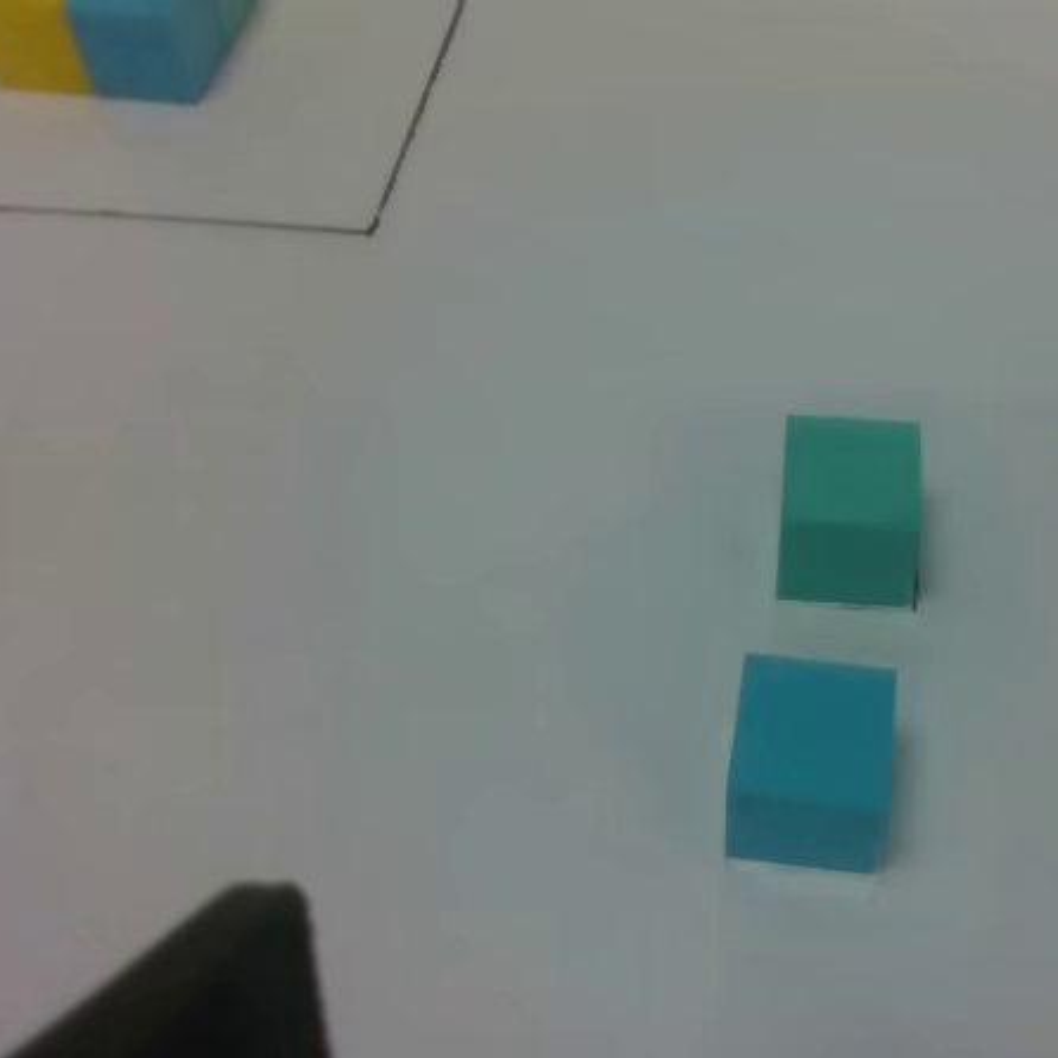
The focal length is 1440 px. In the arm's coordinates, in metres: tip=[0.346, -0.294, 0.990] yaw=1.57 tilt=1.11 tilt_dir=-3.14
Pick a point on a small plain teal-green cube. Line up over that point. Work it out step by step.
Small plain teal-green cube: at (848, 504)
Spot straight below the gripper: below the image
Offset right in the image ≈ 0.036 m
Offset up in the image ≈ 0.226 m
Image right, in the arm's axes = (cos(yaw), sin(yaw)) = (cos(1.57), sin(1.57)) = (0.001, 1.000)
Image up, in the arm's axes = (-sin(yaw), cos(yaw)) = (-1.000, 0.001)
Move = offset right · image right + offset up · image up = 0.036 · (0.001, 1.000) + 0.226 · (-1.000, 0.001) = (-0.226, 0.036) m
Target = tip + move = (0.346, -0.294) + (-0.226, 0.036) = (0.120, -0.258) m
Distance to move = √((-0.226)² + 0.036²) = 0.229 m
Lined up before the move (within 0.02 m)? 0.229 ≥ 0.02, so no
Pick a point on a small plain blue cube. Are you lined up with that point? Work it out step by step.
Small plain blue cube: at (810, 762)
Spot straight below the gripper: below the image
Offset right in the image ≈ 0.021 m
Offset up in the image ≈ 0.142 m
Image right, in the arm's axes = (cos(yaw), sin(yaw)) = (cos(1.57), sin(1.57)) = (0.001, 1.000)
Image up, in the arm's axes = (-sin(yaw), cos(yaw)) = (-1.000, 0.001)
Move = offset right · image right + offset up · image up = 0.021 · (0.001, 1.000) + 0.142 · (-1.000, 0.001) = (-0.142, 0.021) m
Target = tip + move = (0.346, -0.294) + (-0.142, 0.021) = (0.204, -0.273) m
Distance to move = √((-0.142)² + 0.021²) = 0.144 m
Lined up (within 0.02 m)? 0.144 ≥ 0.02, so no
